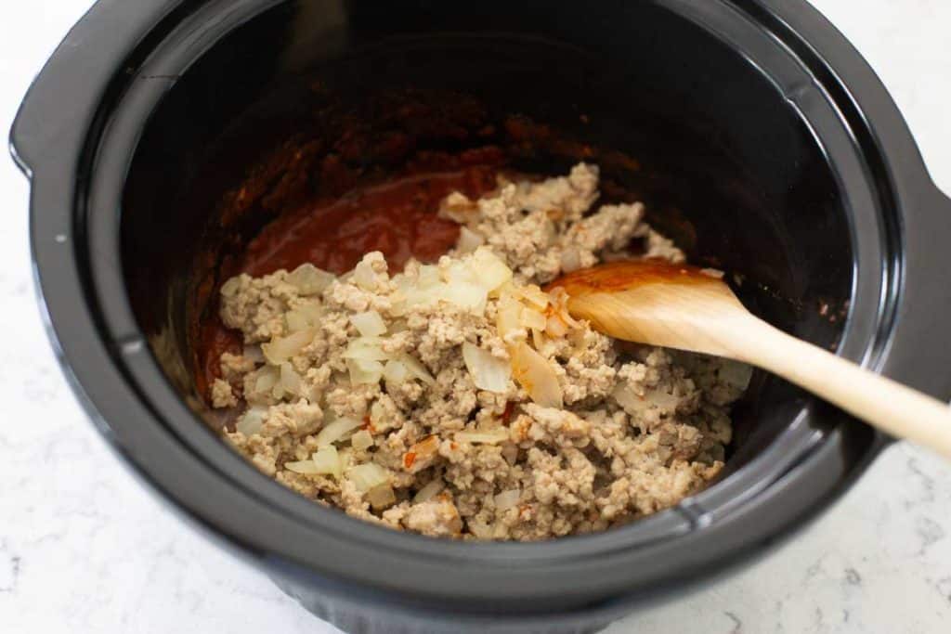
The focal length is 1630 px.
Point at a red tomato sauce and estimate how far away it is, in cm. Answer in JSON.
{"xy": [350, 239], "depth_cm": 61.6}
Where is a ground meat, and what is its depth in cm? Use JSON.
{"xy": [474, 381], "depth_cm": 53.9}
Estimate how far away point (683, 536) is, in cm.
45.1
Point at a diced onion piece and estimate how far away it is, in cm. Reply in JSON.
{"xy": [536, 375], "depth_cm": 54.3}
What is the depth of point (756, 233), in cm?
56.5
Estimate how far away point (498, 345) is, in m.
0.540
